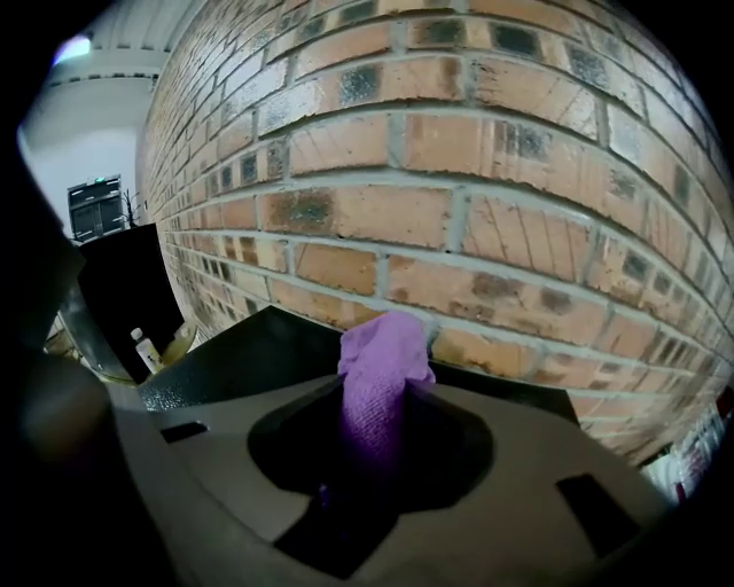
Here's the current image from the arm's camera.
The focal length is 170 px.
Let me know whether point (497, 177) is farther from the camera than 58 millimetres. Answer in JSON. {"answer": true}
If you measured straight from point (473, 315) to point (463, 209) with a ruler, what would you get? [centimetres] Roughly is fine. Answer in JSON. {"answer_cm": 9}
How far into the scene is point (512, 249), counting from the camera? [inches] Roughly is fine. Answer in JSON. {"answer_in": 4}
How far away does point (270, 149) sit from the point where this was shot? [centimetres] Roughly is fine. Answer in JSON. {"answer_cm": 16}
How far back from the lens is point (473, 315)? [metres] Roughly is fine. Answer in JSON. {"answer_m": 0.15}
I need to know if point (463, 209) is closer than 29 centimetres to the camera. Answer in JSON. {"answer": true}
